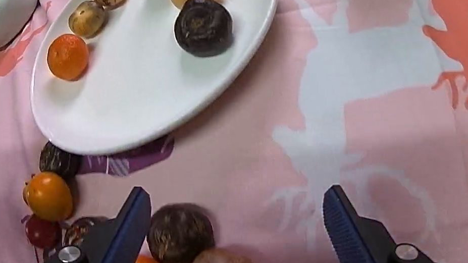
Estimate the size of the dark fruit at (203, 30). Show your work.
Actual size ~ 4.4 cm
Edges: (192, 54), (218, 3)
Size in the image = sqrt((218 - 192)**2 + (54 - 3)**2) = 57 px
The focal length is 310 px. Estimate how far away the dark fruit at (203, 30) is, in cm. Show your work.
Depth = focal length * actual size / size in the image = 310 * 4.4 / 57 = 23.9 cm
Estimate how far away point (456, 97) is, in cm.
16.8
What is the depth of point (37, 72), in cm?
27.4
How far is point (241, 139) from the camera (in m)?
0.211
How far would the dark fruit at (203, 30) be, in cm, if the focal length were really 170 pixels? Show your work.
Depth = focal length * actual size / size in the image = 170 * 4.4 / 57 = 13.1 cm
